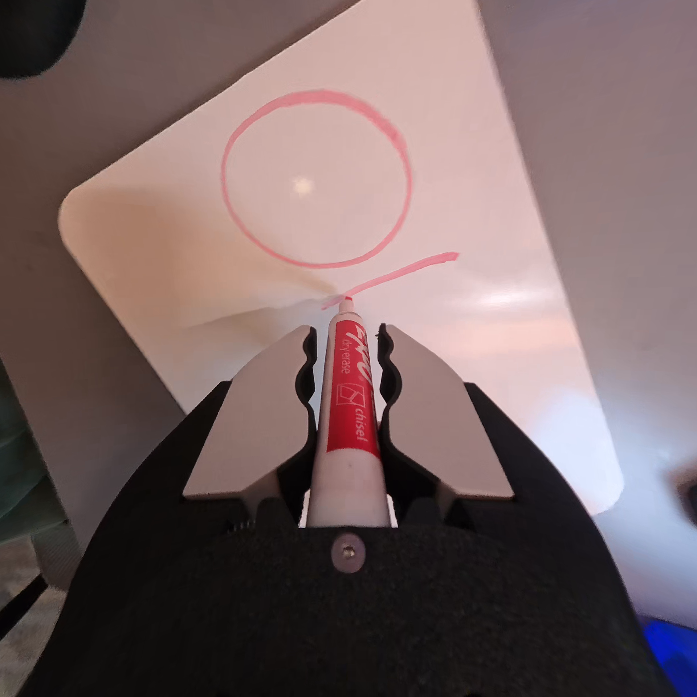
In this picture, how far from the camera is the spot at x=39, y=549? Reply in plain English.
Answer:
The spot at x=39, y=549 is at a depth of 12.3 in.
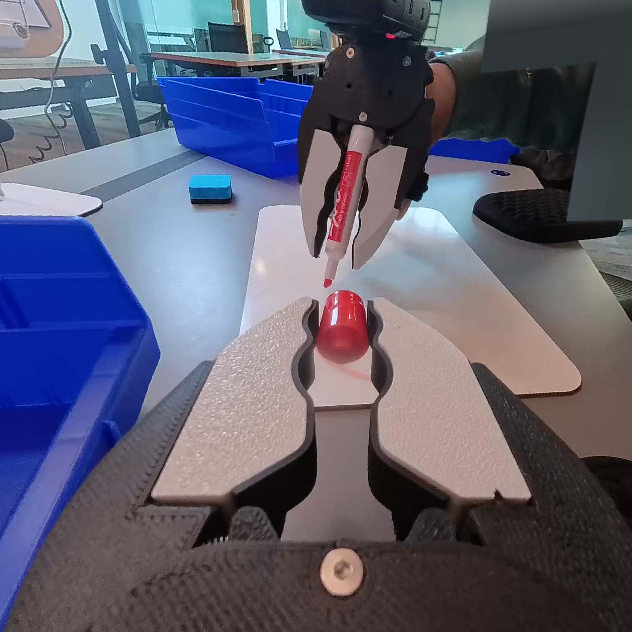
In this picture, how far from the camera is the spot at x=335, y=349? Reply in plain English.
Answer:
The spot at x=335, y=349 is at a depth of 4.7 in.
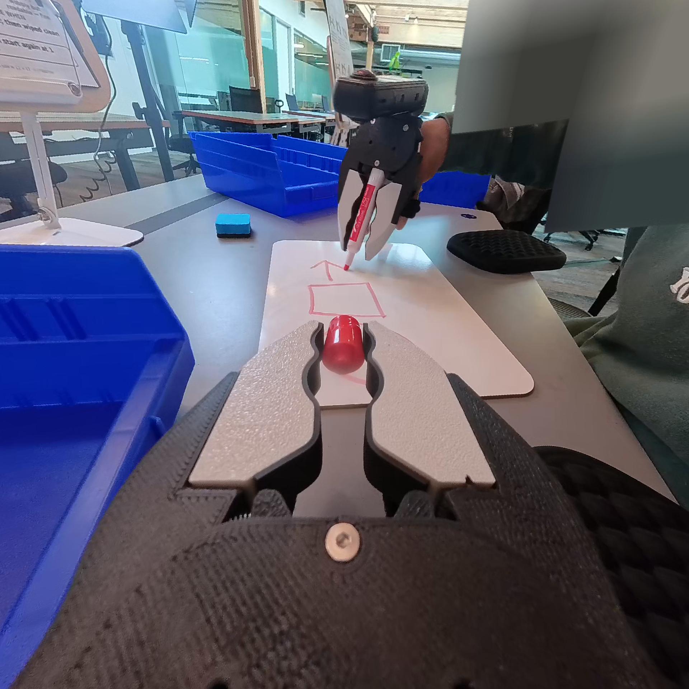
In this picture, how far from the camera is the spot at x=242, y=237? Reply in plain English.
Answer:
The spot at x=242, y=237 is at a depth of 17.6 in.
